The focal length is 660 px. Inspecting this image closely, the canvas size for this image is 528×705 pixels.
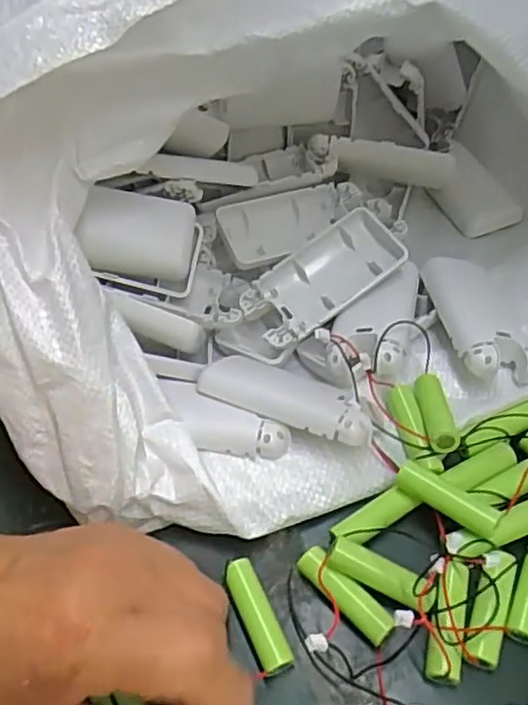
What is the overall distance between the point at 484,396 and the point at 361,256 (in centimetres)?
10.8

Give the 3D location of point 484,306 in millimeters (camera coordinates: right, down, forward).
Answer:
(134, -28, 398)

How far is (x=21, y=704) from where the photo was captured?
0.22m

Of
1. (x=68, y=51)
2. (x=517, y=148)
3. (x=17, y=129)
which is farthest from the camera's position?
(x=517, y=148)

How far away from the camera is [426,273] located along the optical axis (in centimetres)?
40.3

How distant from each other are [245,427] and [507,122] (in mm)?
318

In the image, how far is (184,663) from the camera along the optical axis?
0.699 feet

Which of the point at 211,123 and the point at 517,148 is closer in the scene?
the point at 211,123

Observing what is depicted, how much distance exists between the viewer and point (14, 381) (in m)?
0.30

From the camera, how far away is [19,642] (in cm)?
21.7

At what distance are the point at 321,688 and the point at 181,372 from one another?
0.554 feet

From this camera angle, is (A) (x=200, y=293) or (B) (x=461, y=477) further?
(A) (x=200, y=293)

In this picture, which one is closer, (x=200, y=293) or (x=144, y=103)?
(x=144, y=103)

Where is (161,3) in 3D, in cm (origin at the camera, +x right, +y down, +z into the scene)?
(-4.0, -13.7, 26.1)

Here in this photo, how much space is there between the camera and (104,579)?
0.23m

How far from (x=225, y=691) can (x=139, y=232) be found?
0.794ft

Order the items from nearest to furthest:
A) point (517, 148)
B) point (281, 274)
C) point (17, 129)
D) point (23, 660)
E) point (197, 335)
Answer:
point (23, 660) < point (17, 129) < point (197, 335) < point (281, 274) < point (517, 148)

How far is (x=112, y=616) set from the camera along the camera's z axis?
22.0cm

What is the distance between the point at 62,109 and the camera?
1.021 ft

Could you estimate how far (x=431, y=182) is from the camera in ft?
1.48

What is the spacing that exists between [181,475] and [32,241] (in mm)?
125

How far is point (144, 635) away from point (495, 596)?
0.502ft

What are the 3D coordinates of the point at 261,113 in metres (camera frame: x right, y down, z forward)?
(-0.002, -0.148, 0.410)
